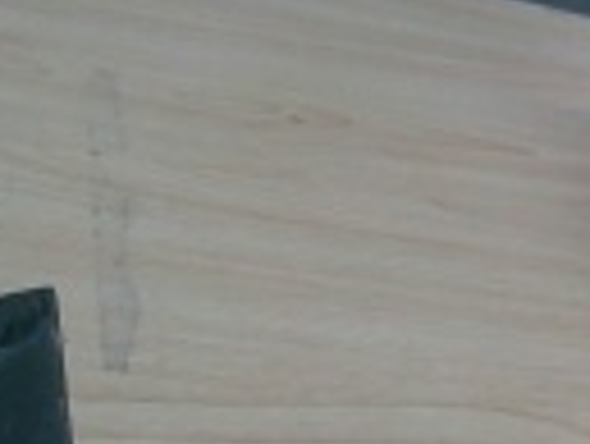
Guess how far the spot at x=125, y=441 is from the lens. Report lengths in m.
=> ~0.20 m
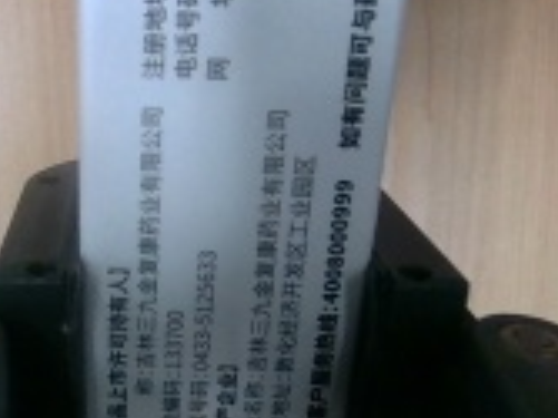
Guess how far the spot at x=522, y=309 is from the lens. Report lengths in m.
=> ~0.39 m
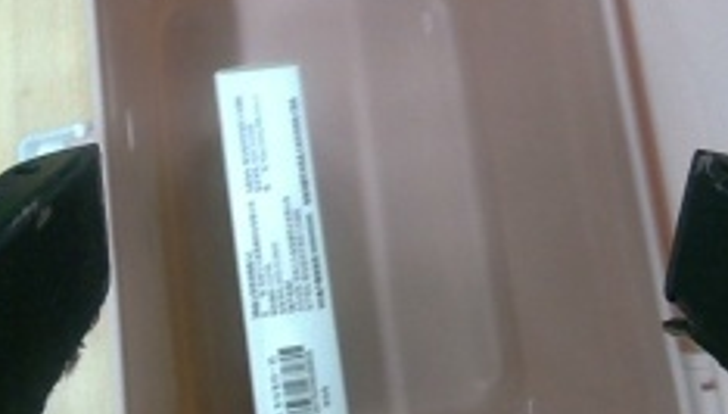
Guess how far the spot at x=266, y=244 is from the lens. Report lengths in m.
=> ~0.22 m
